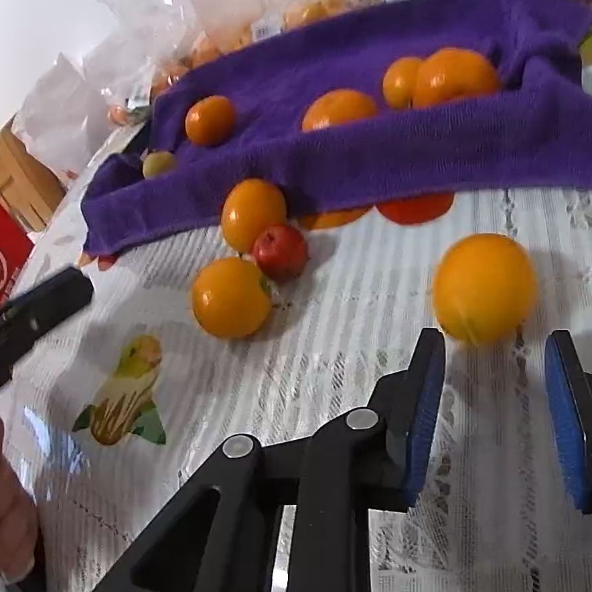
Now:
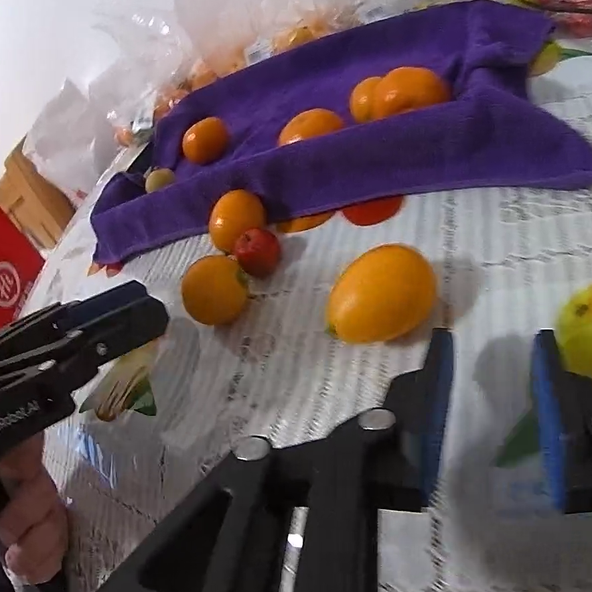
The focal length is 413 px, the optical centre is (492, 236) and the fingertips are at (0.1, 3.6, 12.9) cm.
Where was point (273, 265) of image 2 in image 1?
[299, 268]
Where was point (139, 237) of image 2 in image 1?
[136, 227]
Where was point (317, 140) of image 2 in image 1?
[349, 126]
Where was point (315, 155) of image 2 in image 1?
[347, 142]
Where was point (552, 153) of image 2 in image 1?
out of view
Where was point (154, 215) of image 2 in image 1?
[153, 204]
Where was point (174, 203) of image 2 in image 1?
[177, 191]
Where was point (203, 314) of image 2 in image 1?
[217, 325]
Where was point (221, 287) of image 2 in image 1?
[239, 295]
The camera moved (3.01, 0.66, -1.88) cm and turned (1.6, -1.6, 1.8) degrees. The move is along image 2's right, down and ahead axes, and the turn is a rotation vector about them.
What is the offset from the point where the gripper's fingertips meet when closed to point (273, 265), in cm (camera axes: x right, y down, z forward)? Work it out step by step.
In image 1: (299, 268)
Lens distortion: too large to triangulate
Estimated depth: about 18.2 cm
Right of the camera: about -10.8 cm
Down from the camera: about 1.4 cm
Offset = (right, down, depth) - fingertips = (-10.8, 1.4, 18.2) - (0.1, 3.6, 12.9) = (-10.9, -2.2, 5.3) cm
If I closed now, would that point be between the fingertips? no
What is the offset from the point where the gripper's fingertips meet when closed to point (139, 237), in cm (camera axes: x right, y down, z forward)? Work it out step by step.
In image 1: (136, 227)
Lens distortion: too large to triangulate
Estimated depth: about 21.4 cm
Right of the camera: about -25.2 cm
Down from the camera: about 0.0 cm
Offset = (right, down, depth) - fingertips = (-25.2, 0.0, 21.4) - (0.1, 3.6, 12.9) = (-25.3, -3.6, 8.5) cm
If I closed now, would that point be between the fingertips? no
